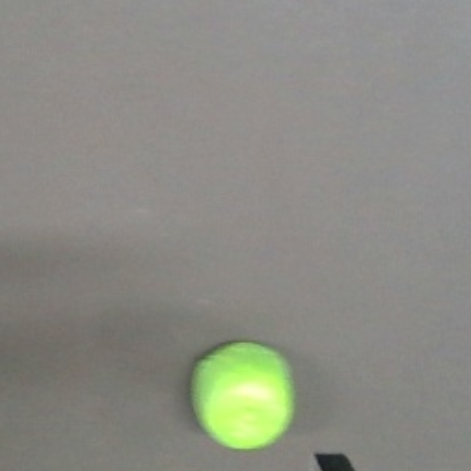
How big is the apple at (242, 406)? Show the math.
Real span: about 8.3 cm
Edges: (242, 341), (242, 449)
Span in the image = 449 - 341 = 108 px
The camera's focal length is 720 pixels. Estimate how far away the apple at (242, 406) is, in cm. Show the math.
Depth = focal length * real span / span in the image = 720 * 8.3 / 108 = 55.3 cm
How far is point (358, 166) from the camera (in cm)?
53.9
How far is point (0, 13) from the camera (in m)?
0.520
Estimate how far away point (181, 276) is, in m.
0.566
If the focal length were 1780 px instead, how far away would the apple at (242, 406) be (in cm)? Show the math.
Depth = focal length * real span / span in the image = 1780 * 8.3 / 108 = 136.8 cm
